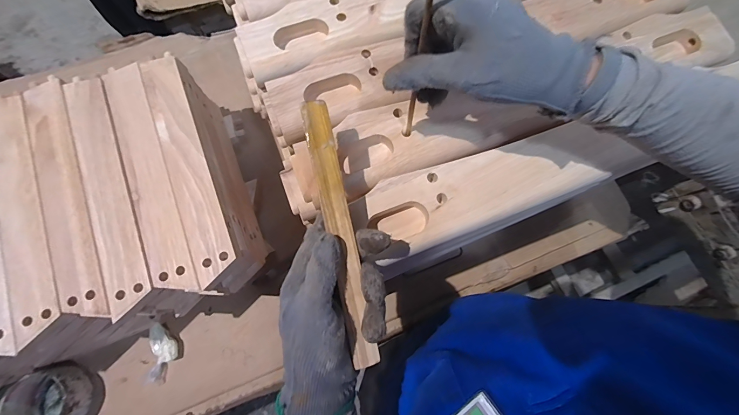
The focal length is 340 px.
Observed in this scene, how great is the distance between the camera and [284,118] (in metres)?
0.333

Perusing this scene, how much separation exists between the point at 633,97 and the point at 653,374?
6.76 inches

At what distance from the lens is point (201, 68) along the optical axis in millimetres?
616

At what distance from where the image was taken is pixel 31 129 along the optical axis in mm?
388

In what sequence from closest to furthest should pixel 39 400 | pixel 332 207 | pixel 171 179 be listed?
pixel 332 207, pixel 171 179, pixel 39 400

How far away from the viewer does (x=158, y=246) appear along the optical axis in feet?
1.186

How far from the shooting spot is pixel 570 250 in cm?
55.5

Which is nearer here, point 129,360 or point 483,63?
point 483,63

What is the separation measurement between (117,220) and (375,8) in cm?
36.1

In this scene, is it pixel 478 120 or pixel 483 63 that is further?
pixel 478 120

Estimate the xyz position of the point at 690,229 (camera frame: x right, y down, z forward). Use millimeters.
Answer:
(563, 38, 595)

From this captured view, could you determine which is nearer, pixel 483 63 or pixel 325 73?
pixel 483 63

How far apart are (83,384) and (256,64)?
1.635 ft

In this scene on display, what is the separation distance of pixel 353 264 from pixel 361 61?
0.697ft

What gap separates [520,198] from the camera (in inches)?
12.52

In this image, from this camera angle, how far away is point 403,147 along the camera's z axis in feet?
1.081

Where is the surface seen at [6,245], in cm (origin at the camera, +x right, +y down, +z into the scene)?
(-38.2, 4.0, 35.7)

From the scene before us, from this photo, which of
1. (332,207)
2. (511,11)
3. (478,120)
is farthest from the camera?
(478,120)

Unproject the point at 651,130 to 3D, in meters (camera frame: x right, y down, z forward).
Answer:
(0.199, -0.055, 0.240)

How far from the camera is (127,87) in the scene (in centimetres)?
40.6

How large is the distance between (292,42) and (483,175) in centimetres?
25.0

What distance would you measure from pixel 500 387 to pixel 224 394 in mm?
415

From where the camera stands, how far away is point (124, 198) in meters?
0.374
